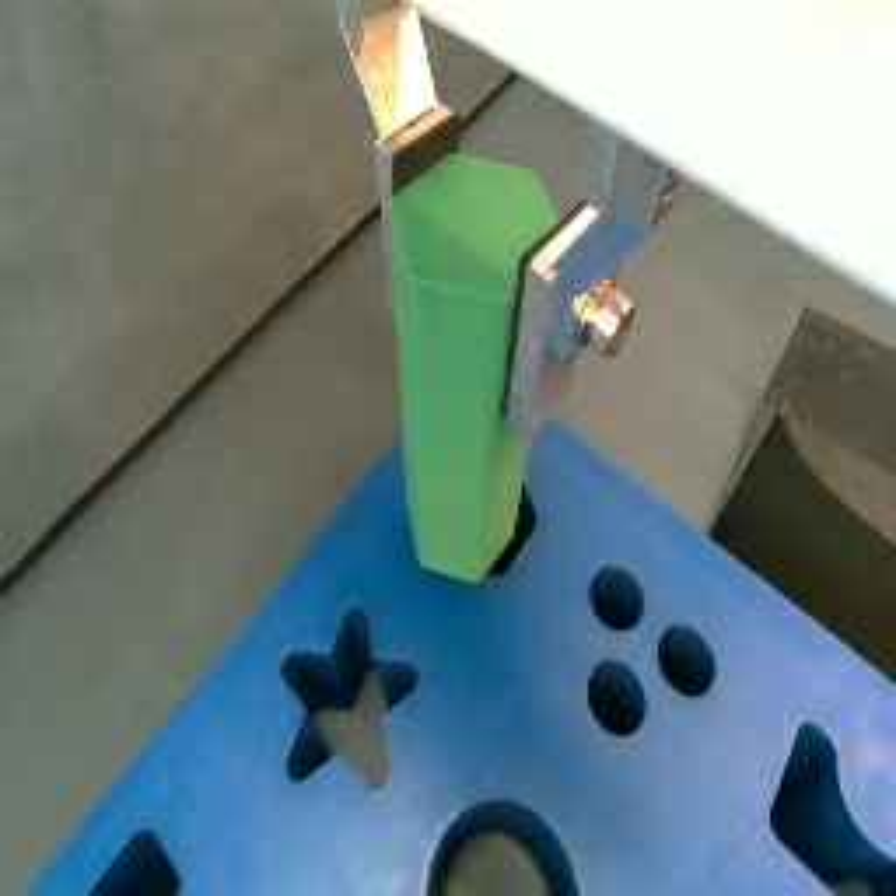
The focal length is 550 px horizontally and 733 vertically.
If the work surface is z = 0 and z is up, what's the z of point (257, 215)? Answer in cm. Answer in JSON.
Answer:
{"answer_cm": 3.3}
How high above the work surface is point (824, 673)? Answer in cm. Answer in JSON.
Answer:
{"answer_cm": 4.8}
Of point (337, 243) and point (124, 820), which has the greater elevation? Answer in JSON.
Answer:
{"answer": "point (124, 820)"}
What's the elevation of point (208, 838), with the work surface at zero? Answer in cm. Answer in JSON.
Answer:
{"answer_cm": 4.8}
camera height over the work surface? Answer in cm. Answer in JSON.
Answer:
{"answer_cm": 22.3}
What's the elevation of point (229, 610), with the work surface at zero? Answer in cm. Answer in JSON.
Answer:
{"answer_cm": 0.0}
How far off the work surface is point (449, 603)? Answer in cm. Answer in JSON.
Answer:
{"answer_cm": 4.8}
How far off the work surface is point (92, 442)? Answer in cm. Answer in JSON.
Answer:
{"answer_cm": 1.6}
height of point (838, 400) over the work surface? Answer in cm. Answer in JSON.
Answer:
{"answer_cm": 1.6}
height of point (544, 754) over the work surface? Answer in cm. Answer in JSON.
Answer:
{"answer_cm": 4.8}
